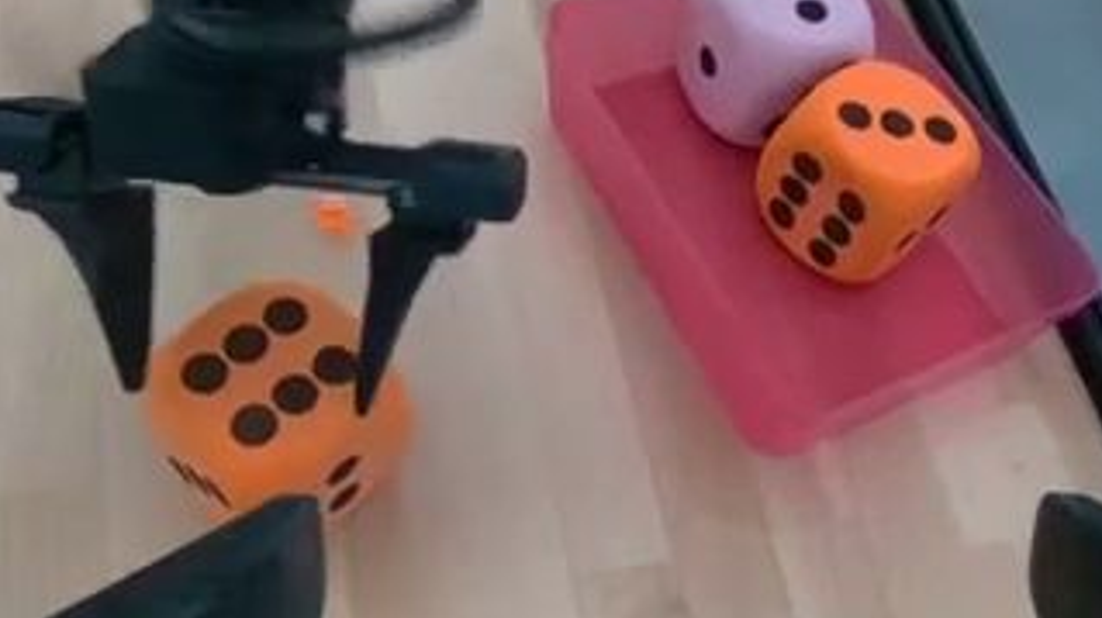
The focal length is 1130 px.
Input: Which direction, right or left, would a camera pan that heads away from the orange die seen at (865, 167)?
Output: left
Input: When a scanner sweeps this picture from top to bottom, does it reach the pale pink die seen at (775, 32) earlier than the orange die seen at (865, 167)?
Output: yes
